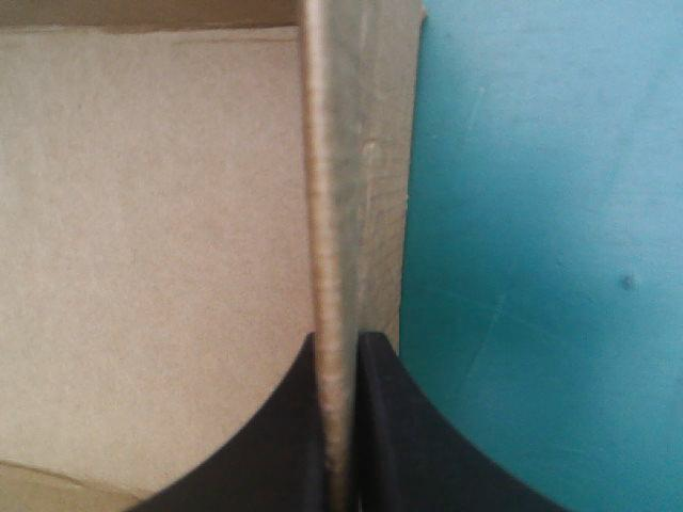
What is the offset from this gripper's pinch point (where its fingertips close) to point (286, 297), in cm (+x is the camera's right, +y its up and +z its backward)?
(-1.9, 1.0, -5.1)

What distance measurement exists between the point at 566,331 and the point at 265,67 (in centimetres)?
12.2

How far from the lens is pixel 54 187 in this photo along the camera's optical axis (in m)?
0.19

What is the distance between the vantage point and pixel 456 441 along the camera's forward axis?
0.08 metres

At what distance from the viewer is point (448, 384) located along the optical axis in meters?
0.17

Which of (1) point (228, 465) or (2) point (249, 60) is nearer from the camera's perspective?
(1) point (228, 465)

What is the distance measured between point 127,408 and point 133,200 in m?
0.08

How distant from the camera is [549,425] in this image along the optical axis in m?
0.16

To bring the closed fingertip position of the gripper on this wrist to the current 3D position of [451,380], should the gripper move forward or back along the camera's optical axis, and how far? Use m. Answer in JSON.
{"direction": "forward", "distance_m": 0.048}

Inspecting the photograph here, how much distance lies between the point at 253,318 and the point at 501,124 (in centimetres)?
10.1

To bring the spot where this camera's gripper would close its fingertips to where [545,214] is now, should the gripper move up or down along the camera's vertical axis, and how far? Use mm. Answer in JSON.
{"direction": "up", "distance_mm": 37}

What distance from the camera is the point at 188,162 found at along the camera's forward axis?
0.577 ft

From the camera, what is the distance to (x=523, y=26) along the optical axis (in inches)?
6.01

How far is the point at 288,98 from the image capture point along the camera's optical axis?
164 mm

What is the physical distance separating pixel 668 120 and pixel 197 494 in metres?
0.15

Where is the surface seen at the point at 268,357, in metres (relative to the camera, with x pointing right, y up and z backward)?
(-0.024, -0.043, -0.179)

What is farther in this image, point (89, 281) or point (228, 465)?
point (89, 281)

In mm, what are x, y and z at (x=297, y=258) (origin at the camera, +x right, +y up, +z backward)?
(-14, -9, -171)

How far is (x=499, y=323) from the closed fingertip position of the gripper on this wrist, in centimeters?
6.4

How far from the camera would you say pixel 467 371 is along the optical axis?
0.17 meters

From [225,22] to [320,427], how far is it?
0.13 meters

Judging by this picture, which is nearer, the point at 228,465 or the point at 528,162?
the point at 228,465

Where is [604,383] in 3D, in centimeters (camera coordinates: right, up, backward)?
(7.8, -4.5, -15.7)

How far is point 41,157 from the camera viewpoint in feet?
0.64
